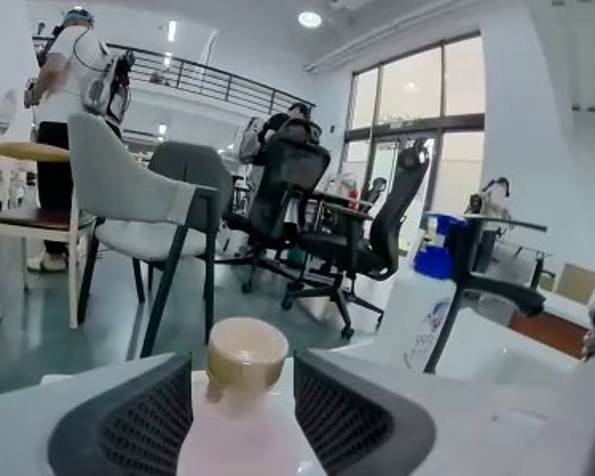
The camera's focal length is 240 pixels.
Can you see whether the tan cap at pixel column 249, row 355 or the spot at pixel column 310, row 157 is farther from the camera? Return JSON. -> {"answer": "spot at pixel column 310, row 157"}
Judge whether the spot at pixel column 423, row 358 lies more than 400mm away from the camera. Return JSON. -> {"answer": false}
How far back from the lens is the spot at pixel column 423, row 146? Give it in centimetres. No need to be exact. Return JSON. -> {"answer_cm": 136}
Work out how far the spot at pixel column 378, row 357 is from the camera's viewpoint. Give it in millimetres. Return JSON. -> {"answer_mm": 204}
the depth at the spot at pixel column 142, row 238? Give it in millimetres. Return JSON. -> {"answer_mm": 640}
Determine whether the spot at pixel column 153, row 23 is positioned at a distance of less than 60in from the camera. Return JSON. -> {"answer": false}
